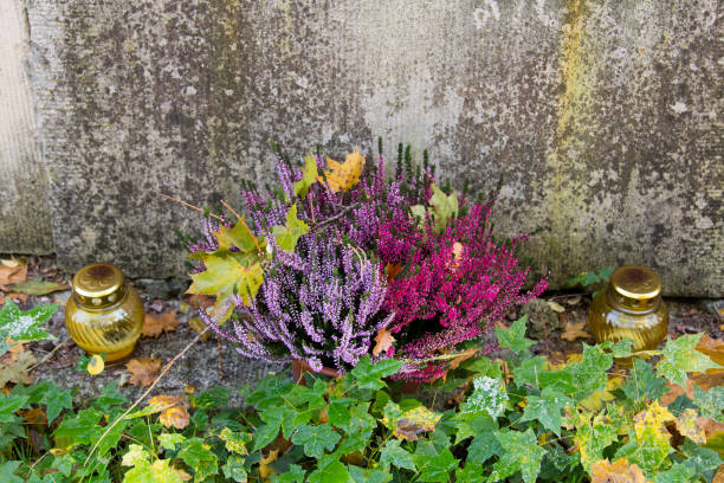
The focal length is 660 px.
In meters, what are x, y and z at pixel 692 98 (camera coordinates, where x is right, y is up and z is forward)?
(1.28, 0.55, 2.54)

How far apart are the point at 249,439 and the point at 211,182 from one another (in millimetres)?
1105

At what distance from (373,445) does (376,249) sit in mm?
636

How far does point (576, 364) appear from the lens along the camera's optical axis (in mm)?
1961

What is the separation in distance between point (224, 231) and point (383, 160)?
84 centimetres

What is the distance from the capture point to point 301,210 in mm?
2252

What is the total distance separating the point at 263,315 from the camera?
82.7 inches

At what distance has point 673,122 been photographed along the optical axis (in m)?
2.57

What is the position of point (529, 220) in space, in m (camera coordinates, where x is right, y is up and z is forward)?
(0.70, 0.09, 2.77)

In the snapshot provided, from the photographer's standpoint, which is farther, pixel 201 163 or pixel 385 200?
pixel 201 163

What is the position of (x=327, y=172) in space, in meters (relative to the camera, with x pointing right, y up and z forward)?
(-0.12, 0.25, 2.33)

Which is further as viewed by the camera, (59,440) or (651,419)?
(59,440)

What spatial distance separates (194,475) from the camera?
6.73ft

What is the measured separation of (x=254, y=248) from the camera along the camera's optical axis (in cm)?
207

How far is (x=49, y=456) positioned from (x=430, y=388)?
1305 mm

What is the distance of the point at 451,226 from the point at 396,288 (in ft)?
1.12

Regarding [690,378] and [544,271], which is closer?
[690,378]

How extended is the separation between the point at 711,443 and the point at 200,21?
2.25 m

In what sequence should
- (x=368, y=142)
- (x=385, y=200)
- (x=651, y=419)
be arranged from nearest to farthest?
1. (x=651, y=419)
2. (x=385, y=200)
3. (x=368, y=142)

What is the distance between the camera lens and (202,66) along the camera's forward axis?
99.4 inches

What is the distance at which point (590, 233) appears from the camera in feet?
9.12

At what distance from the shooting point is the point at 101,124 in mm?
2609

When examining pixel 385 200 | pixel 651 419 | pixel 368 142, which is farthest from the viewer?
pixel 368 142
